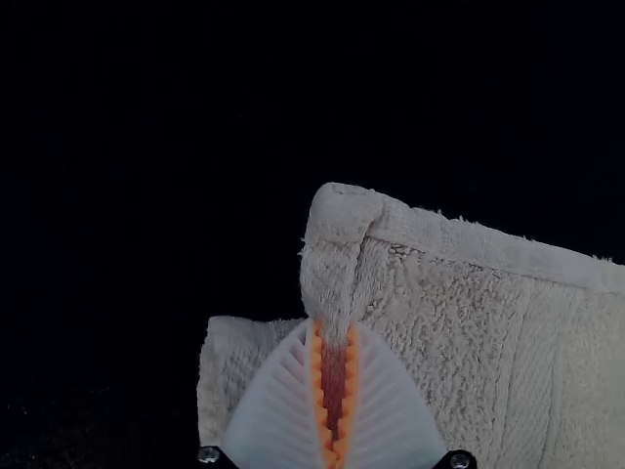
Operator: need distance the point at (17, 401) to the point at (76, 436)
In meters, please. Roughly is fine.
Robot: 0.03
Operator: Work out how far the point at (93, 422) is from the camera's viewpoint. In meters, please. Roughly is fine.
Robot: 0.16
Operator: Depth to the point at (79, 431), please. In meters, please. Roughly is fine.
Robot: 0.16
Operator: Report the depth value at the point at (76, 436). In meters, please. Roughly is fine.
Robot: 0.16
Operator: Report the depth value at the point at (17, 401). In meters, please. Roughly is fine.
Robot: 0.16
